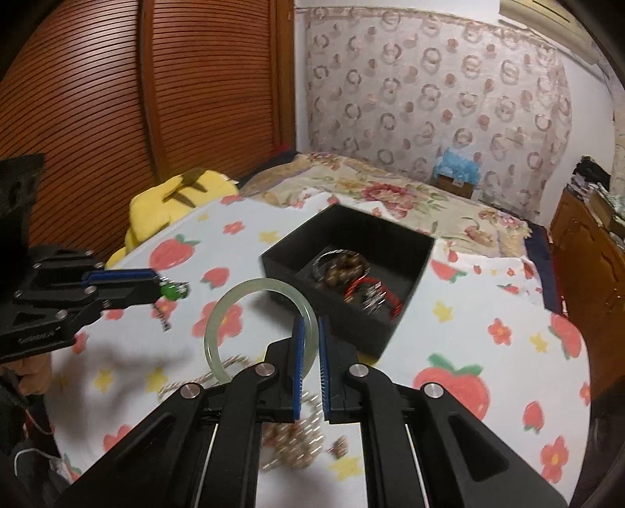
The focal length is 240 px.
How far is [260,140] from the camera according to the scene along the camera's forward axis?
1.12m

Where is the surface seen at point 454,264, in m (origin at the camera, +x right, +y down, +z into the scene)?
(0.443, 0.002, 0.650)

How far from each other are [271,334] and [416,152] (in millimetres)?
2004

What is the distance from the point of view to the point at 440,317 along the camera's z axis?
8.66 inches

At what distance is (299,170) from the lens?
1164 mm

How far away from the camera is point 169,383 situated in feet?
0.56

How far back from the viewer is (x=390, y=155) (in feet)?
6.04

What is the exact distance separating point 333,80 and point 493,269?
1955mm

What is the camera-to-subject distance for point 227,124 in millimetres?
908

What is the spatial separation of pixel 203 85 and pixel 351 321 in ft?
3.41

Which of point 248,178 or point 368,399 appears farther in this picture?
point 248,178

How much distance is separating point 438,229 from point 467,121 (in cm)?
125.3

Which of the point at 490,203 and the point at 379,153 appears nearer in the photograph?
the point at 490,203

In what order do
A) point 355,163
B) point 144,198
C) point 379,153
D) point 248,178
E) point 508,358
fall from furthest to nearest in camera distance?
point 379,153 → point 355,163 → point 248,178 → point 144,198 → point 508,358

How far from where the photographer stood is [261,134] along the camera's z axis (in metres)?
1.12

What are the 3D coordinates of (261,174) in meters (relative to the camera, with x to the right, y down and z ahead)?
(-0.239, -0.425, 1.078)

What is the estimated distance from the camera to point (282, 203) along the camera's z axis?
94.8 cm

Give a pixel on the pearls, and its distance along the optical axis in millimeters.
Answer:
[289,438], 138 millimeters
